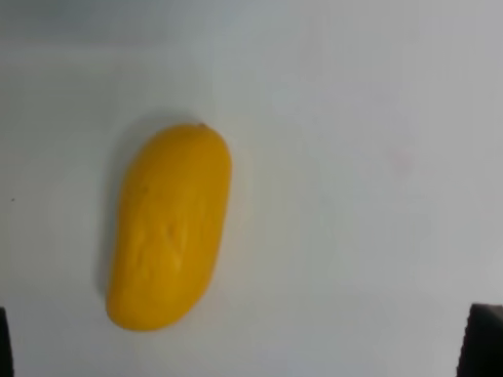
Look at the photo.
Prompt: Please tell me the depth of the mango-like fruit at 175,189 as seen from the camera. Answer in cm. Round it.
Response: Roughly 28 centimetres from the viewpoint.

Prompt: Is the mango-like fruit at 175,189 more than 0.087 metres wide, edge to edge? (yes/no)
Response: No.

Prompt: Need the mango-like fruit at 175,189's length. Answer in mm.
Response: 99 millimetres or so.

